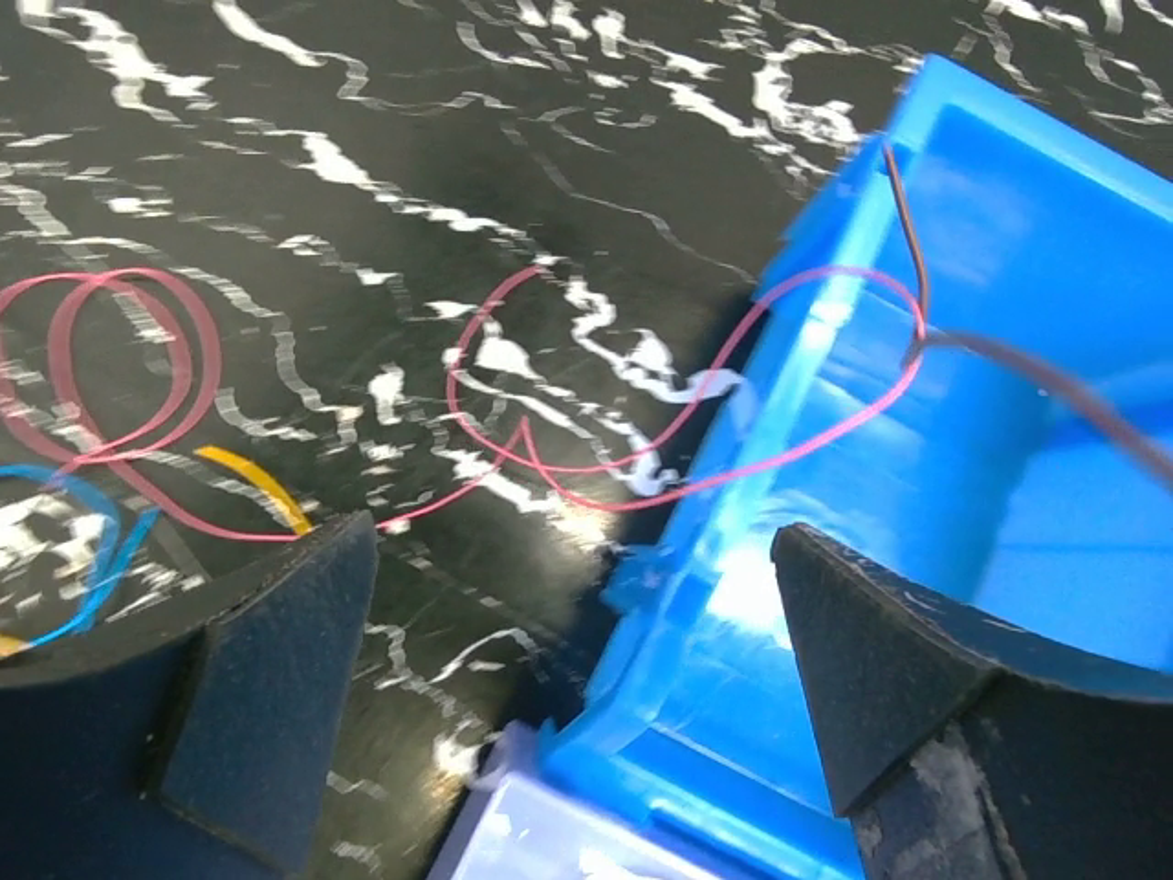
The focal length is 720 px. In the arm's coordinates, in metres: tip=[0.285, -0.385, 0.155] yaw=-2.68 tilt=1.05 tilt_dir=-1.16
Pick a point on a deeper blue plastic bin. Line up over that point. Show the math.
Deeper blue plastic bin: pixel (975, 490)
Going straight down, the gripper lands at: (551, 556)
Error right in the image: about 0.180 m
Error up in the image: about 0.029 m
Image right, in the arm's axes = (cos(yaw), sin(yaw)) = (cos(-2.68), sin(-2.68)) = (-0.895, -0.445)
Image up, in the arm's axes = (-sin(yaw), cos(yaw)) = (0.445, -0.895)
Move = error right * image right + error up * image up = 0.180 * (-0.895, -0.445) + 0.029 * (0.445, -0.895) = (-0.148, -0.106) m
Target = tip + move = (0.285, -0.385) + (-0.148, -0.106) = (0.137, -0.491) m
Length of the move = sqrt((-0.148)^2 + (-0.106)^2) = 0.182 m
Already lined up (within 0.02 m)? 0.182 >= 0.02, so no
